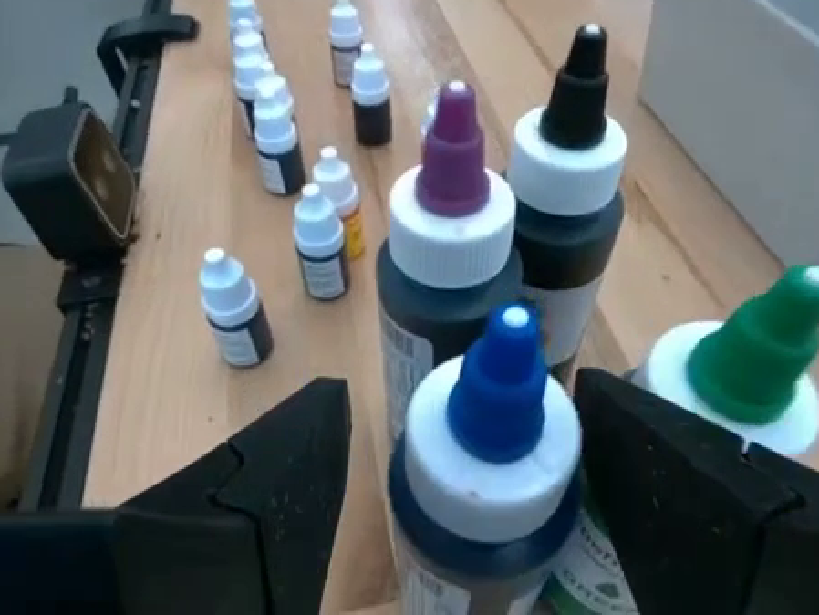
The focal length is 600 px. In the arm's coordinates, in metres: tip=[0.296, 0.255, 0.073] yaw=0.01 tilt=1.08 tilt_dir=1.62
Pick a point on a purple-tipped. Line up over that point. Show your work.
Purple-tipped: at (449, 232)
Going straight down, the gripper lands at: (460, 545)
Offset right in the image ≈ -0.002 m
Offset up in the image ≈ 0.030 m
Image right, in the arm's axes = (cos(yaw), sin(yaw)) = (cos(0.01), sin(0.01)) = (1.000, 0.010)
Image up, in the arm's axes = (-sin(yaw), cos(yaw)) = (-0.010, 1.000)
Move = offset right × image right + offset up × image up = -0.002 × (1.000, 0.010) + 0.030 × (-0.010, 1.000) = (-0.002, 0.030) m
New position = tip + move = (0.296, 0.255) + (-0.002, 0.030) = (0.294, 0.285) m
Distance to move = √((-0.002)² + 0.030²) = 0.030 m
Lined up before the move (within 0.02 m)? 0.030 ≥ 0.02, so no
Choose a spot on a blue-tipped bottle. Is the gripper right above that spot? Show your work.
Blue-tipped bottle: at (500, 413)
Going straight down, the gripper lands at: (460, 545)
Offset right in the image ≈ 0.004 m
Offset up in the image ≈ -0.018 m (measured parallel to the ground, though from here the point appears above the landing spot)
Image right, in the arm's axes = (cos(yaw), sin(yaw)) = (cos(0.01), sin(0.01)) = (1.000, 0.010)
Image up, in the arm's axes = (-sin(yaw), cos(yaw)) = (-0.010, 1.000)
Move = offset right × image right + offset up × image up = 0.004 × (1.000, 0.010) + (-0.018) × (-0.010, 1.000) = (0.004, -0.018) m
New position = tip + move = (0.296, 0.255) + (0.004, -0.018) = (0.300, 0.237) m
Distance to move = √(0.004² + (-0.018)²) = 0.018 m
Lined up (within 0.02 m)? 0.018 < 0.02, so yes
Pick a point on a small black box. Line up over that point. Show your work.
Small black box: at (77, 176)
Going straight down, the gripper lands at: (460, 545)
Offset right in the image ≈ -0.135 m
Offset up in the image ≈ 0.115 m
Image right, in the arm's axes = (cos(yaw), sin(yaw)) = (cos(0.01), sin(0.01)) = (1.000, 0.010)
Image up, in the arm's axes = (-sin(yaw), cos(yaw)) = (-0.010, 1.000)
Move = offset right × image right + offset up × image up = -0.135 × (1.000, 0.010) + 0.115 × (-0.010, 1.000) = (-0.136, 0.114) m
New position = tip + move = (0.296, 0.255) + (-0.136, 0.114) = (0.160, 0.369) m
Distance to move = √((-0.136)² + 0.114²) = 0.177 m
Lined up before the move (within 0.02 m)? 0.177 ≥ 0.02, so no
